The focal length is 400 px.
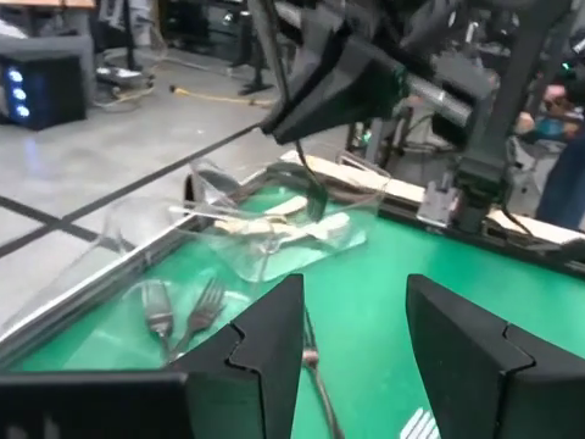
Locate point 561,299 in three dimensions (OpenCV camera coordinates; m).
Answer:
(0.374, 0.111, 0.519)

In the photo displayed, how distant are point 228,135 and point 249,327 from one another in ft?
10.502

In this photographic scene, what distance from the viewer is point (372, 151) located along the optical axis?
199.7cm

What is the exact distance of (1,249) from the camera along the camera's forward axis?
1753 mm

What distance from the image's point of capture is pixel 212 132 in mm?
3201

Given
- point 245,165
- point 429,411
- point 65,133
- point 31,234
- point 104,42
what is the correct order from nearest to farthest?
point 429,411 → point 31,234 → point 245,165 → point 65,133 → point 104,42

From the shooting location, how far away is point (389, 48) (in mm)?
232

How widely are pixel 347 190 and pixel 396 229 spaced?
120 mm

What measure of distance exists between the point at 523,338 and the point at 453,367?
1.5 cm

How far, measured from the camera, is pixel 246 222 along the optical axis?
1.905 feet

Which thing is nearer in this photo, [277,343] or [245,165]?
[277,343]

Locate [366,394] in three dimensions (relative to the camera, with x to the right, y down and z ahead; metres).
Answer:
(0.069, 0.164, 0.364)

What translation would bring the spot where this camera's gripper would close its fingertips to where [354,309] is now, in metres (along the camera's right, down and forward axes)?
(0.056, 0.087, 0.357)

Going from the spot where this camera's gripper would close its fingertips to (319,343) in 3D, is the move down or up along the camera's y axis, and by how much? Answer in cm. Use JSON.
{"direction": "down", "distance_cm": 11.1}

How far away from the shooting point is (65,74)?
9.336ft

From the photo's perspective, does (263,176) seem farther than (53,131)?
No

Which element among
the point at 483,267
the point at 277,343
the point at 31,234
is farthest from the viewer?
the point at 31,234

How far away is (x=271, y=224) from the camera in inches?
22.88

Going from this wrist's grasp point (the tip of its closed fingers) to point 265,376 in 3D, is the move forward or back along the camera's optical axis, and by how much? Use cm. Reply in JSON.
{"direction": "back", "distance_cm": 4.7}

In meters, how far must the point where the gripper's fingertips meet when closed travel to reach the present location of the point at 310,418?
0.276

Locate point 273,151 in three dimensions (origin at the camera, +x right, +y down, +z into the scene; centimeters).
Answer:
(-13.8, -50.8, 299.7)

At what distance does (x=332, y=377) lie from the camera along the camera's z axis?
1.238 ft

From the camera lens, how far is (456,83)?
0.244 meters

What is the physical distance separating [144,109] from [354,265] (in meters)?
3.373

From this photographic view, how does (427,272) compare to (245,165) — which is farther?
(245,165)

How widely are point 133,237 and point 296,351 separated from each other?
478 mm

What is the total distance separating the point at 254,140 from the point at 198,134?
16.95 inches
